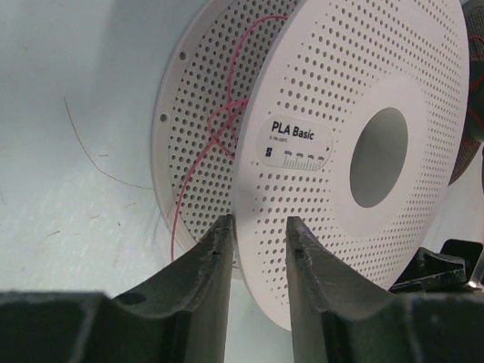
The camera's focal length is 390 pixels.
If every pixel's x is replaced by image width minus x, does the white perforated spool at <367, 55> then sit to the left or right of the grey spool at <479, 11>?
right
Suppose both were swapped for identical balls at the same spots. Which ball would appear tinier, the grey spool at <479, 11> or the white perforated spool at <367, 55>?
the grey spool
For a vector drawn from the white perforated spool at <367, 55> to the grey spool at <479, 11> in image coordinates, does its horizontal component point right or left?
right
